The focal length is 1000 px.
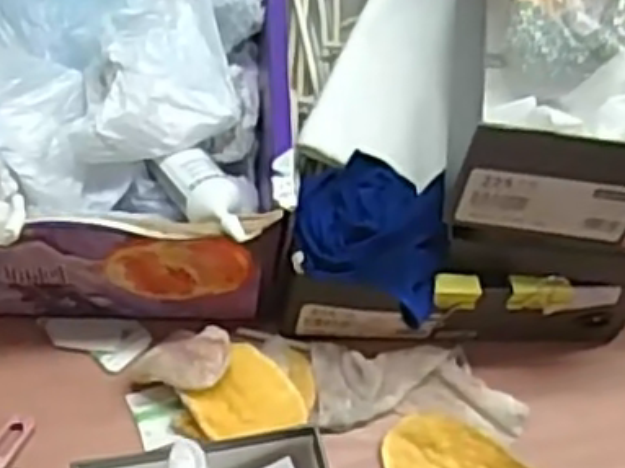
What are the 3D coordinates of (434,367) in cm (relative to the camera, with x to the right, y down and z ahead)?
(8.7, 9.8, 74.0)

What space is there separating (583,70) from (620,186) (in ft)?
0.233

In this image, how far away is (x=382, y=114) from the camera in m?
0.757

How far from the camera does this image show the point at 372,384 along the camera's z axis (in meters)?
0.733

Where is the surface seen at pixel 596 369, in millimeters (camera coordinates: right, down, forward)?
(212, 104, 787)

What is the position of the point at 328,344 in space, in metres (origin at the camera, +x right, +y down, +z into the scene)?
(0.011, 0.083, 0.746)

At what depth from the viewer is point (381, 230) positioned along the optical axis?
69.4 centimetres

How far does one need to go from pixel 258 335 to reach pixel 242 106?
16.8cm

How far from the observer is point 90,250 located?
0.655 m

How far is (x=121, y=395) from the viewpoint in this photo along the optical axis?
717 mm

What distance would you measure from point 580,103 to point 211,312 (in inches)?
11.36

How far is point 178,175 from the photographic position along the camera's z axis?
67.0cm

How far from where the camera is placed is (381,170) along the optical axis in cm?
73.4

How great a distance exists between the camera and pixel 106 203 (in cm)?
69.5

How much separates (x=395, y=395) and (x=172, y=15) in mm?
323

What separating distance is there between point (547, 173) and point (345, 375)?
221 millimetres

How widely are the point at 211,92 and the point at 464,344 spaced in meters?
0.273

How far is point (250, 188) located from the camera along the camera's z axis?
743 millimetres
